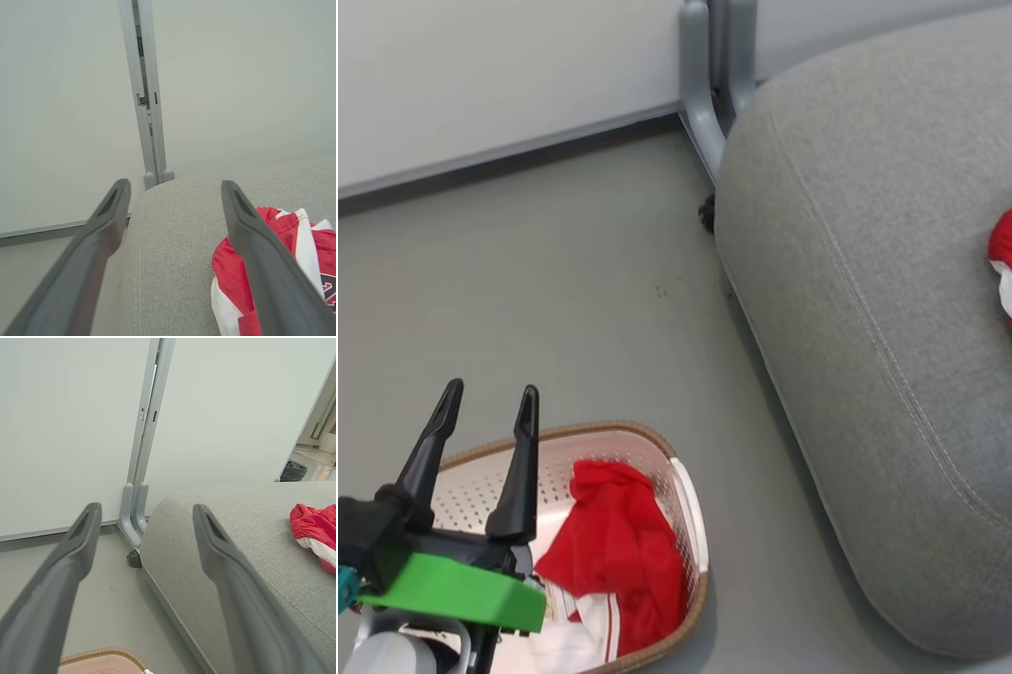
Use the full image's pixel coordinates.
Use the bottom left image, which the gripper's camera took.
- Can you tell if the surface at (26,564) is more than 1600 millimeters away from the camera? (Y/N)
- N.
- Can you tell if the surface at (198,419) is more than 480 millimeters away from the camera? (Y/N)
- Y.
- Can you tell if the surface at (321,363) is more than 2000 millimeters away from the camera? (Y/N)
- N.
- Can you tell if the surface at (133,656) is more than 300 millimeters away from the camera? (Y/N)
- Y.
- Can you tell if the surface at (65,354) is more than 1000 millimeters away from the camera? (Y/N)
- N.
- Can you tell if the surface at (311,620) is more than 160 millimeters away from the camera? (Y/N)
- Y.
